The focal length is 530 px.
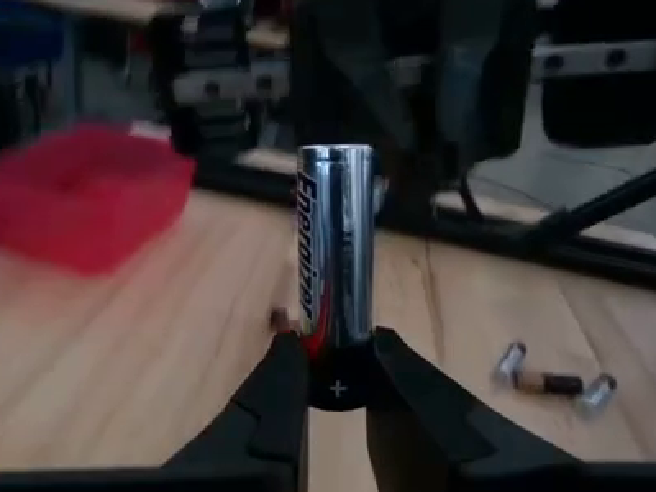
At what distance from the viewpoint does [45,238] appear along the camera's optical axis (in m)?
0.41

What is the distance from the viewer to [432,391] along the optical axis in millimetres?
78

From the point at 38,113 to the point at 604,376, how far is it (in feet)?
8.07

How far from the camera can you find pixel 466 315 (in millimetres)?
476

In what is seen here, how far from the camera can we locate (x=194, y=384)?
33.5 centimetres

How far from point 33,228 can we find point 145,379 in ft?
0.55

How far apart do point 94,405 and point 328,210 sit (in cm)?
26.7

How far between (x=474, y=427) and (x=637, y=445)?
375mm

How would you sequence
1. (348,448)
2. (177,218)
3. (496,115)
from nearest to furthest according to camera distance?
(496,115), (348,448), (177,218)

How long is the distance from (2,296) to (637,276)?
621 mm

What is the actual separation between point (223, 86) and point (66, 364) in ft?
0.74

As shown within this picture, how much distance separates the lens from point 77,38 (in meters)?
3.01

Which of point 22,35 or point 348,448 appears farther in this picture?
point 22,35

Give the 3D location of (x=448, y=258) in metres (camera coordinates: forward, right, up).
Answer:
(0.572, 0.126, -0.013)

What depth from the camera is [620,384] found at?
0.43m

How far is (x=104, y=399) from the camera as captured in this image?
0.31 m

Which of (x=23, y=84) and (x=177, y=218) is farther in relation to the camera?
(x=23, y=84)

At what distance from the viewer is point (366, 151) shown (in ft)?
0.33

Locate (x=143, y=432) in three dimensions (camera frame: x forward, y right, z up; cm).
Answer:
(29.3, -10.6, -10.6)

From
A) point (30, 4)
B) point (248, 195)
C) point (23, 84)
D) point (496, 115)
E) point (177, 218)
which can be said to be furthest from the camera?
point (30, 4)

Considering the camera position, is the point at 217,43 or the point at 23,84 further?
the point at 23,84

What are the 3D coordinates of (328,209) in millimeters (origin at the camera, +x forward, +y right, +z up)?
(98, 0, 7)

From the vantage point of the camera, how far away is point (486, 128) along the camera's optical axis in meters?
0.18
